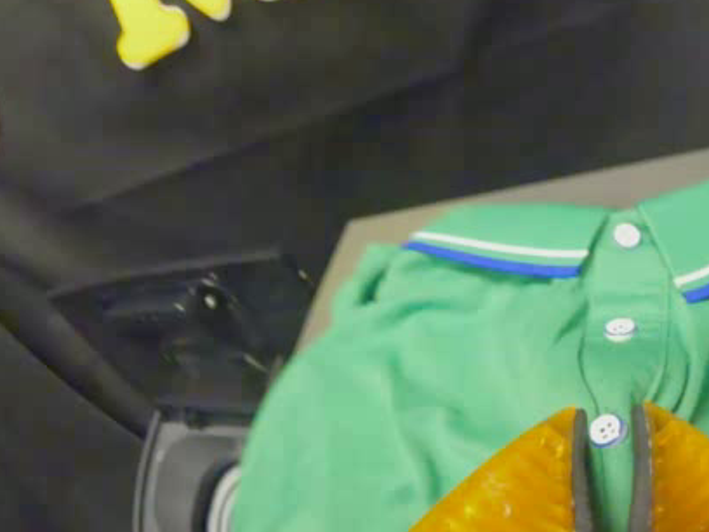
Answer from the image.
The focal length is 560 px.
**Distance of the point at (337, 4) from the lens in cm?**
57.1 centimeters

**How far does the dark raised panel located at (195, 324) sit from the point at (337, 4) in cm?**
40.7 centimeters

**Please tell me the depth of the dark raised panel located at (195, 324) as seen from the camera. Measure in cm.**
51.6 centimeters

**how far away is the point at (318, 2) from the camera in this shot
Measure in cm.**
57.3 centimeters

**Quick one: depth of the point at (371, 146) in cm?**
69.6 centimeters

